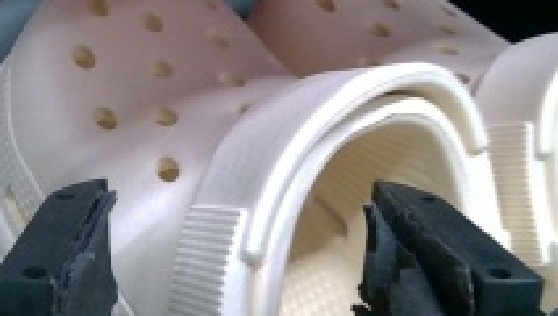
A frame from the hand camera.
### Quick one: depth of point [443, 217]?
The z-distance from the camera to point [443, 217] is 9.4 centimetres.

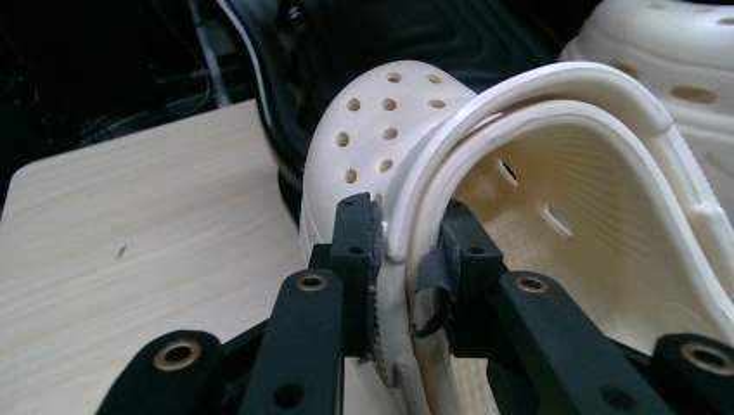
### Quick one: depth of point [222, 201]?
The z-distance from the camera to point [222, 201] is 39.7 centimetres.

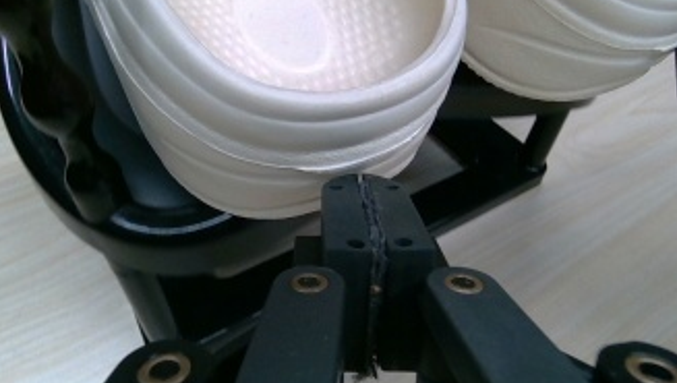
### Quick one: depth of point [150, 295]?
The z-distance from the camera to point [150, 295] is 17.4 centimetres.

